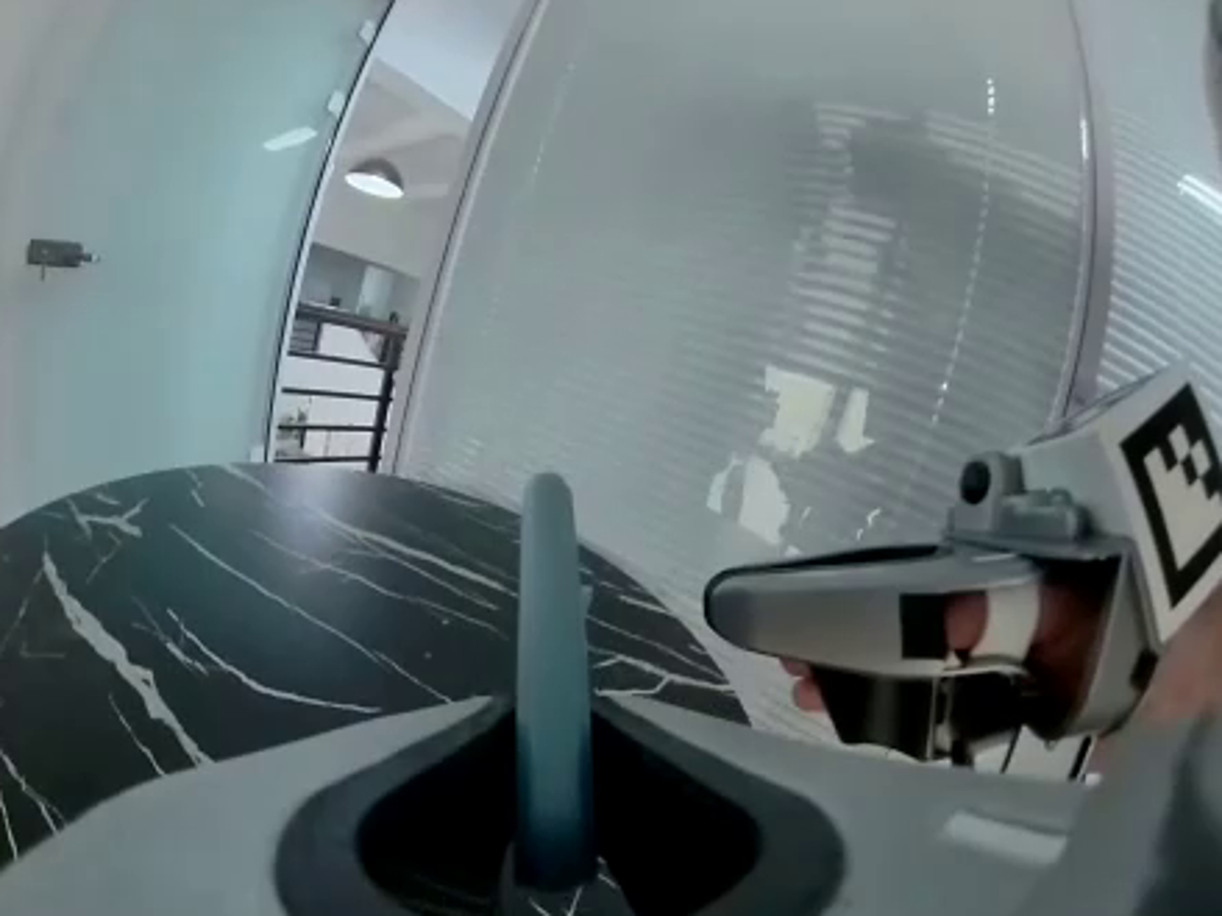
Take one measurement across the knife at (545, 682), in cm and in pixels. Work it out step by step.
Actual span ≈ 1.8 cm
Edge pixels: (516, 682), (588, 682)
Span in the image = 588 − 516 = 72 px
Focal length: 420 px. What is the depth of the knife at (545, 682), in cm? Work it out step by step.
Distance = focal length × actual span ÷ span in the image = 420 × 1.8 ÷ 72 = 10.5 cm
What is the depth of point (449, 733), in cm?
8.4
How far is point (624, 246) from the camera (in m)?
0.620
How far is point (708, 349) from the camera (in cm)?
56.8
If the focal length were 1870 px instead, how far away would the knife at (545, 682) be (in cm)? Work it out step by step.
Distance = focal length × actual span ÷ span in the image = 1870 × 1.8 ÷ 72 = 46.8 cm
